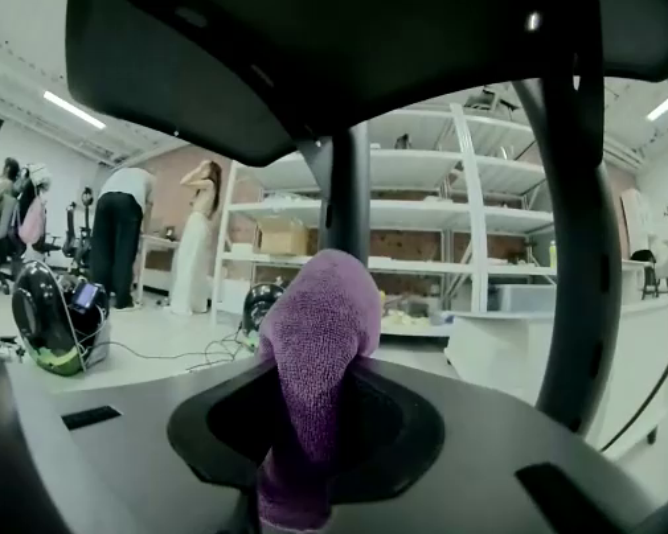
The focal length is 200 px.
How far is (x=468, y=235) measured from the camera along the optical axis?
6.051ft

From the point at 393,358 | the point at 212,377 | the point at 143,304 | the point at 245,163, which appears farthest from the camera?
the point at 143,304

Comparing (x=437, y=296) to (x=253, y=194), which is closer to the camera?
(x=437, y=296)

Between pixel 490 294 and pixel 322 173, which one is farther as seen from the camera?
pixel 490 294

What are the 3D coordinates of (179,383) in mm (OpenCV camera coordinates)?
(-54, 43, 54)

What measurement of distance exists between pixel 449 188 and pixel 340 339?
90.50 inches

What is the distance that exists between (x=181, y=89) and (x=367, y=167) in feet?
0.644

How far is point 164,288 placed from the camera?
233.5cm

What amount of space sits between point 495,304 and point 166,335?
7.669 feet

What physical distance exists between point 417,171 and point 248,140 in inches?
70.11

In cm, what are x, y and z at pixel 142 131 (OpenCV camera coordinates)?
(-356.8, -254.5, 228.5)

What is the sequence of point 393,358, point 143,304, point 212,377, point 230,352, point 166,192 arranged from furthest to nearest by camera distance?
1. point 166,192
2. point 143,304
3. point 393,358
4. point 230,352
5. point 212,377

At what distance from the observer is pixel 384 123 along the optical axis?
1560mm

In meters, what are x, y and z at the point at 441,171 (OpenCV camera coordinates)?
(0.957, -0.823, 1.560)

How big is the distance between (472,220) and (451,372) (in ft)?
3.272

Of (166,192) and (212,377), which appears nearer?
(212,377)

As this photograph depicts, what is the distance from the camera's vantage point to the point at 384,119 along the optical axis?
4.959 ft

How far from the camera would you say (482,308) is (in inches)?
47.64

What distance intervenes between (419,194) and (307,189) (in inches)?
48.18

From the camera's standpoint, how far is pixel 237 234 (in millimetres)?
2245

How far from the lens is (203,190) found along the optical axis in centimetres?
176.2

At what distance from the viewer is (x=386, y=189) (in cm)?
201.9

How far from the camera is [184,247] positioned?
65.90 inches
